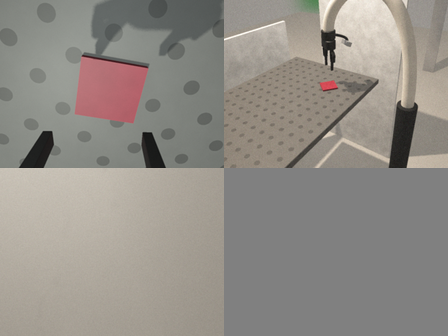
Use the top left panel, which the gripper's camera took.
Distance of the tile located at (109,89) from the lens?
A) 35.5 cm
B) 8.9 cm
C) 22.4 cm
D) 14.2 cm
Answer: C
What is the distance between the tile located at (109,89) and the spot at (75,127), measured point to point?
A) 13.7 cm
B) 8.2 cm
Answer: B
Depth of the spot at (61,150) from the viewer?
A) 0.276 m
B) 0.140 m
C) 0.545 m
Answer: A
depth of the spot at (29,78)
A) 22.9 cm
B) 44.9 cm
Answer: A
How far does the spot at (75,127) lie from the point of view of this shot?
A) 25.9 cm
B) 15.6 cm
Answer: A
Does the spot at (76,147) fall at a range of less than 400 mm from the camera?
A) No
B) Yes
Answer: B
